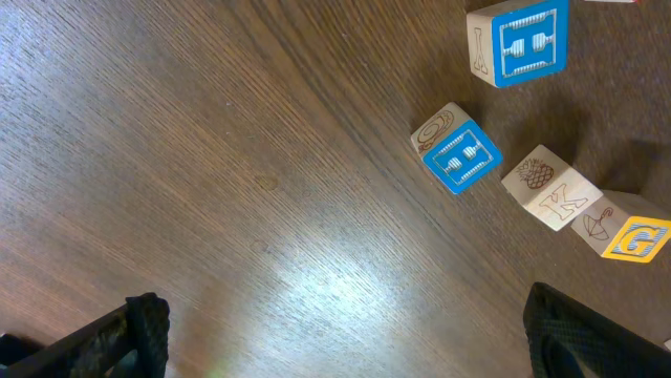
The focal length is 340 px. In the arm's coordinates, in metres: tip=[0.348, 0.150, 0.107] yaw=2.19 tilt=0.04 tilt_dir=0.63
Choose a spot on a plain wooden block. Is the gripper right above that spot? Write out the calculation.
Plain wooden block: at (550, 189)
Where the gripper would land: (334, 152)
Error right in the image ≈ 0.112 m
Error up in the image ≈ -0.006 m
Image right, in the arm's axes = (cos(yaw), sin(yaw)) = (cos(2.19), sin(2.19)) = (-0.580, 0.814)
Image up, in the arm's axes = (-sin(yaw), cos(yaw)) = (-0.814, -0.580)
Move = error right × image right + error up × image up = 0.112 × (-0.580, 0.814) + (-0.006) × (-0.814, -0.580) = (-0.060, 0.095) m
Target = tip + move = (0.348, 0.150) + (-0.060, 0.095) = (0.288, 0.245) m
Distance to move = √((-0.060)² + 0.095²) = 0.112 m
Lined up (within 0.02 m)? 0.112 ≥ 0.02, so no
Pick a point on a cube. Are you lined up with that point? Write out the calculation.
Cube: at (623, 225)
Where the gripper would land: (334, 152)
Error right in the image ≈ 0.161 m
Error up in the image ≈ -0.030 m
Image right, in the arm's axes = (cos(yaw), sin(yaw)) = (cos(2.19), sin(2.19)) = (-0.580, 0.814)
Image up, in the arm's axes = (-sin(yaw), cos(yaw)) = (-0.814, -0.580)
Move = error right × image right + error up × image up = 0.161 × (-0.580, 0.814) + (-0.030) × (-0.814, -0.580) = (-0.069, 0.148) m
Target = tip + move = (0.348, 0.150) + (-0.069, 0.148) = (0.279, 0.298) m
Distance to move = √((-0.069)² + 0.148²) = 0.163 m
Lined up (within 0.02 m)? 0.163 ≥ 0.02, so no
